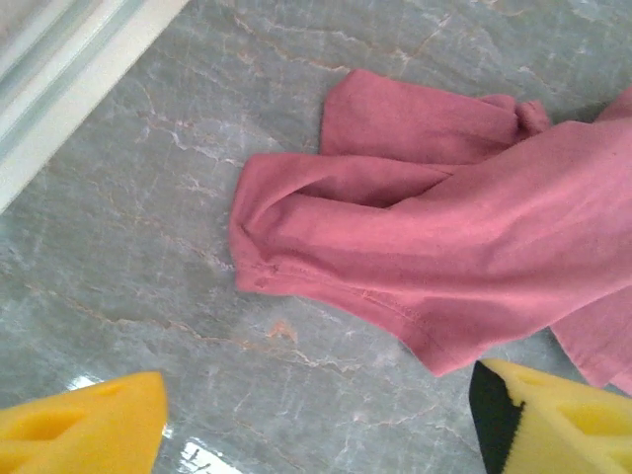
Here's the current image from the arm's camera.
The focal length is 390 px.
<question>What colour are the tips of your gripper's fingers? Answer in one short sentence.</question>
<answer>The fingertips are yellow.</answer>
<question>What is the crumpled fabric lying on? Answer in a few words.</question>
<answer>A grey, marble-patterned surface</answer>
<question>Does the gap between the lens and the t-shirt at (x=443, y=248) exceed 20 inches?</question>
<answer>no</answer>
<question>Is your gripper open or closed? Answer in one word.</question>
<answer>Open</answer>
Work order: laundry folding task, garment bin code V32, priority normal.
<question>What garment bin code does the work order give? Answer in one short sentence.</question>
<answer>The garment bin code is V32.</answer>
<question>From this vantage point, how far off is the spot at pixel (x=582, y=181)?</question>
<answer>roughly 8.6 inches</answer>
